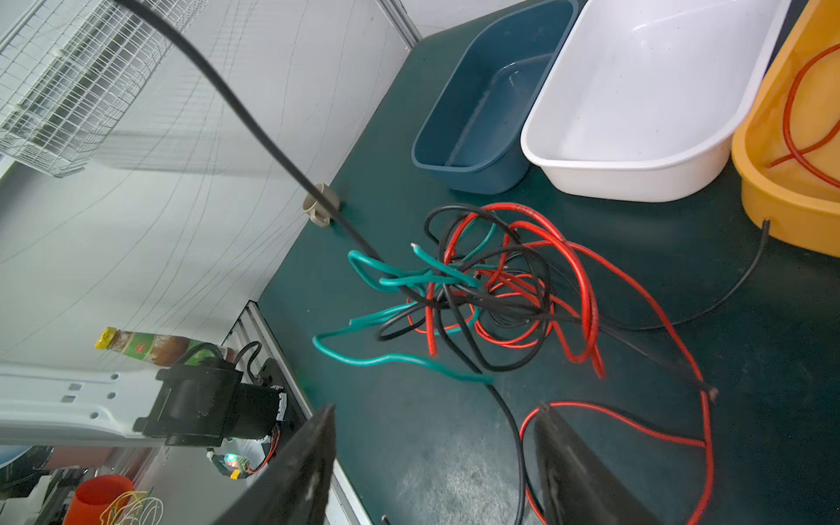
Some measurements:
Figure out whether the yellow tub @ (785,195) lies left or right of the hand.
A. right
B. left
A. right
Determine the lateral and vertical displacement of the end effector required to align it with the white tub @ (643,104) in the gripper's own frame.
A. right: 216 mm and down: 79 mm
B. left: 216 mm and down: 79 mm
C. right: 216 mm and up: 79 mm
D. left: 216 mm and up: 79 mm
C. right: 216 mm and up: 79 mm
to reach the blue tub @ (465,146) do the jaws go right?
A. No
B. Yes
B. Yes
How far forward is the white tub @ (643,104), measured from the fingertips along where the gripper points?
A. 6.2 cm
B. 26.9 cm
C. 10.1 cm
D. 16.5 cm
B. 26.9 cm
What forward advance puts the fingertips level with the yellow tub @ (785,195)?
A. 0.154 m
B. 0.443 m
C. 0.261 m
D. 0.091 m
D. 0.091 m
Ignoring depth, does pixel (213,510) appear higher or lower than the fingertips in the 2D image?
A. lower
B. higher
A. lower
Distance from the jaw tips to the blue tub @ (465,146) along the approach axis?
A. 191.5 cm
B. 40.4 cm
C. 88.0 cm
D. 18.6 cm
B. 40.4 cm
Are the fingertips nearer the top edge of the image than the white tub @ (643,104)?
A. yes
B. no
B. no
